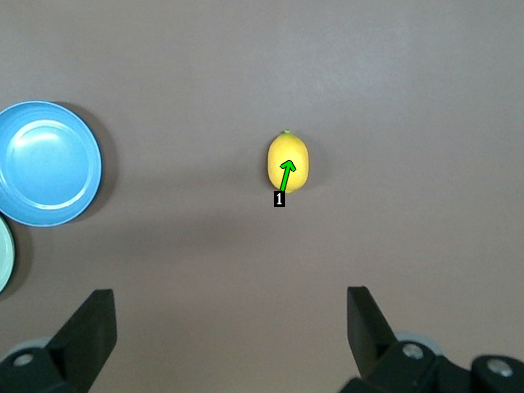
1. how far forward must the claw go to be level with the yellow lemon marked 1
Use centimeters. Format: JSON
{"estimate_cm": 40.5}
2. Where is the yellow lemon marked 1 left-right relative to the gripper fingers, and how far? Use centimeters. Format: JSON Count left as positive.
{"left_cm": -5.8}
